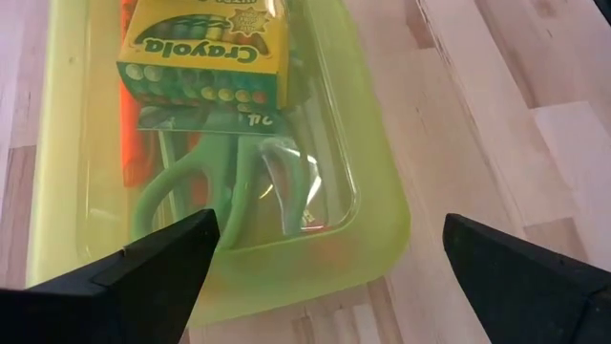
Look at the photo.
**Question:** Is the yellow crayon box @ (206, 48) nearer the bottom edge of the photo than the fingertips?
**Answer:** No.

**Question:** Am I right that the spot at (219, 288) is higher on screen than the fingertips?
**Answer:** No.

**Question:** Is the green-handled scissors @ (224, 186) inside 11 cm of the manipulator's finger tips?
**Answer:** Yes.

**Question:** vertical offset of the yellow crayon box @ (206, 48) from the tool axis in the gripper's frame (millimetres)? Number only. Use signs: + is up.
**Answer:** 61

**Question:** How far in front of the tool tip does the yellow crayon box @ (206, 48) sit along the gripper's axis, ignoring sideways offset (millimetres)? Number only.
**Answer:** 43

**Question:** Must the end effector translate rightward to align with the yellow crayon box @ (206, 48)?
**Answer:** No.

